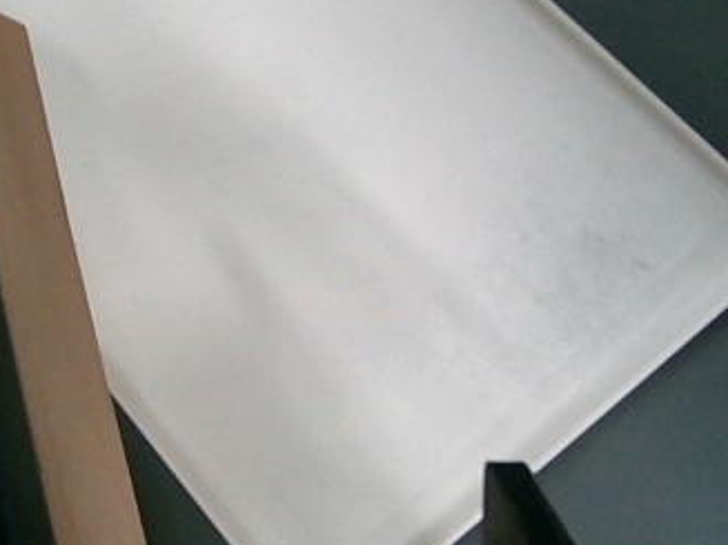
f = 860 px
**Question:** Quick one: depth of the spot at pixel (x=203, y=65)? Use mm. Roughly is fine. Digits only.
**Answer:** 404

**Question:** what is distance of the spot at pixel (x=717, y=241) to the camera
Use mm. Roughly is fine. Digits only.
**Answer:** 364

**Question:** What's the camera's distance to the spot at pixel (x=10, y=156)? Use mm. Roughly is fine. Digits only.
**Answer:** 229

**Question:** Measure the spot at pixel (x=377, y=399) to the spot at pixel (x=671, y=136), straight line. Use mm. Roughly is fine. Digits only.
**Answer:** 168

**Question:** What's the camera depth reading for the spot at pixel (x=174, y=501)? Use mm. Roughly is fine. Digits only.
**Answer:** 416

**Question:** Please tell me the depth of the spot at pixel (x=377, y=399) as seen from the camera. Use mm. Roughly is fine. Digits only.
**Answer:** 393

